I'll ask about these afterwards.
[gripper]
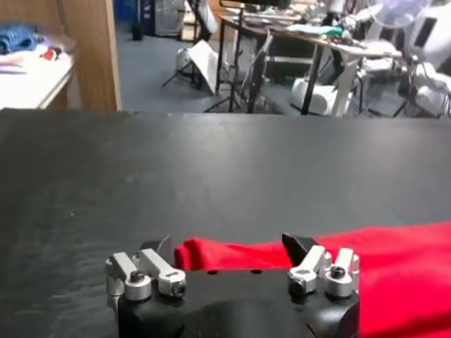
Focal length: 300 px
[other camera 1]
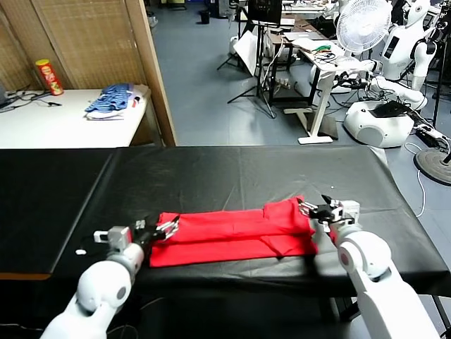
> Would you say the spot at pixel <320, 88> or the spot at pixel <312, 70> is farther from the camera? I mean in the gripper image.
the spot at pixel <320, 88>
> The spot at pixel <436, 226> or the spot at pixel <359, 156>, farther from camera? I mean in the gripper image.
the spot at pixel <359, 156>
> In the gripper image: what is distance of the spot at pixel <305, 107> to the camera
2.5 m
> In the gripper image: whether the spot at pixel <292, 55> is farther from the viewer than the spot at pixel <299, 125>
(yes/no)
yes
